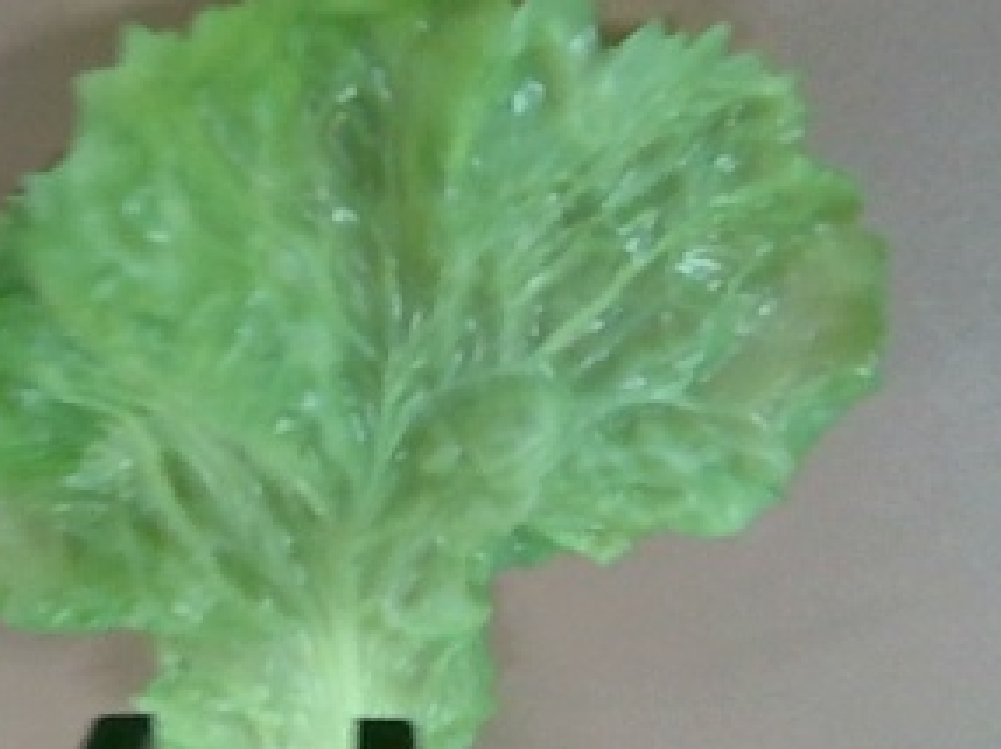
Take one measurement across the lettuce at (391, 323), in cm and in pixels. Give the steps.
Actual span ≈ 10.0 cm
Endpoints: (91, 629), (678, 33)
Apparent span = √((678 - 91)² + (629 - 33)²) = 837 px
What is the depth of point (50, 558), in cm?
16.5
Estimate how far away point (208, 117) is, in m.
0.138
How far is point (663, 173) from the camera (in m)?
0.149
